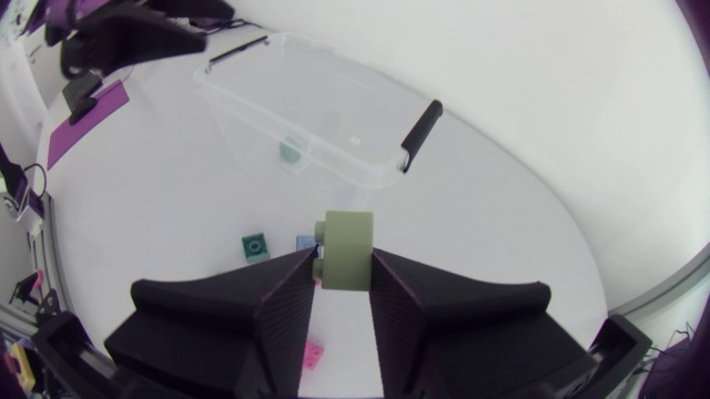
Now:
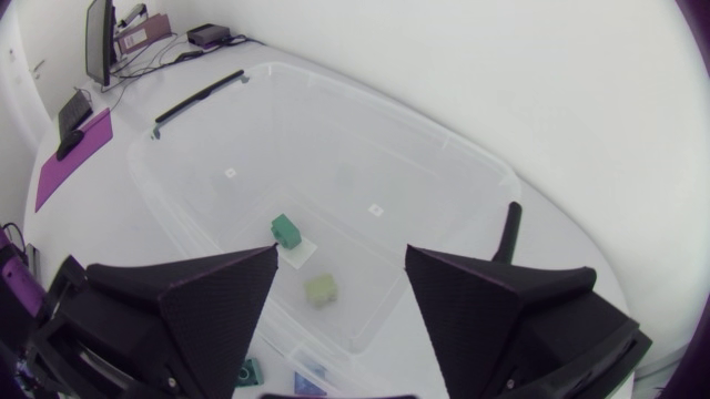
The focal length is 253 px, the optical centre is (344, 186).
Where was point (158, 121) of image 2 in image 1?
[211, 60]
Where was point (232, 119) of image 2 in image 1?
[257, 68]
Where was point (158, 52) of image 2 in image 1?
hidden
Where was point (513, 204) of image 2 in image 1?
[434, 102]
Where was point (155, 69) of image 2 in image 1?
hidden
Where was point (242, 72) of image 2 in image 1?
[266, 37]
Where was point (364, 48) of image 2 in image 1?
[347, 30]
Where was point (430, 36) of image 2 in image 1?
[400, 19]
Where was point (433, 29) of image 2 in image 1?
[401, 14]
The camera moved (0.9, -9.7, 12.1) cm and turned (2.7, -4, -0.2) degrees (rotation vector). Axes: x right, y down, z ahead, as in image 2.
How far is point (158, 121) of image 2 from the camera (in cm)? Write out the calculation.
In image 1: (211, 60)
Lens distortion: too large to triangulate
Estimated depth: about 17.5 cm
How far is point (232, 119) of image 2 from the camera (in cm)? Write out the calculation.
In image 1: (257, 68)
Lens distortion: too large to triangulate
Estimated depth: about 24.6 cm
